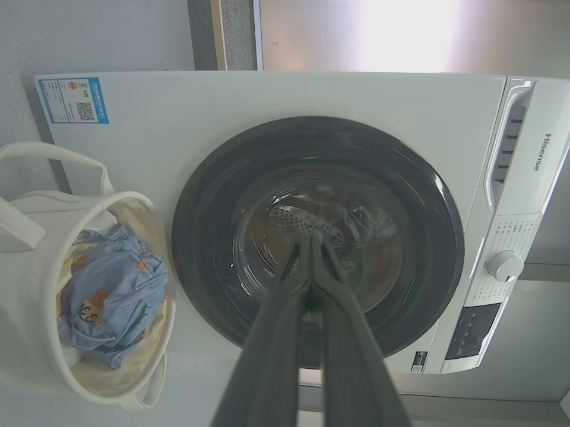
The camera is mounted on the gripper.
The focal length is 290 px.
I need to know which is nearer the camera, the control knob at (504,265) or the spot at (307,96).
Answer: spot at (307,96)
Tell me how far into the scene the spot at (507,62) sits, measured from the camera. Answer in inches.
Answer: 36.2
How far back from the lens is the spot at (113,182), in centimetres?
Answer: 49.3
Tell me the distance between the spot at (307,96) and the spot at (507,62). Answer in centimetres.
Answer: 100.7
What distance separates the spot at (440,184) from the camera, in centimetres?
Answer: 37.1
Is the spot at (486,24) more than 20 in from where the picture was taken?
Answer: yes
